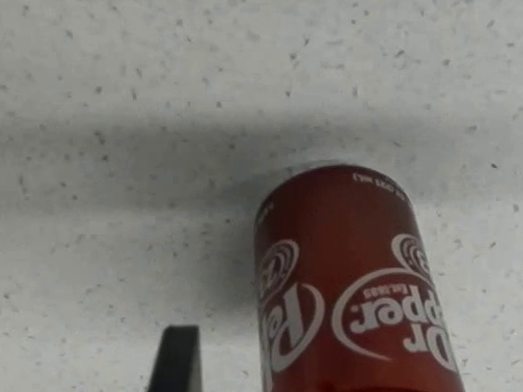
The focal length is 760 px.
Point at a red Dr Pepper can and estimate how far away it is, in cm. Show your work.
Location: (348, 285)
Edge pixels: (261, 348), (448, 335)
Apparent size = √((448 − 261)² + (348 − 335)²) = 187 px
True size ≈ 5.3 cm
Distance = focal length × true size ÷ apparent size = 760 × 5.3 ÷ 187 = 21.5 cm
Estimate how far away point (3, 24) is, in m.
0.217
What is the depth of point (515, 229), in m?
0.282
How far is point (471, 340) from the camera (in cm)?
32.5
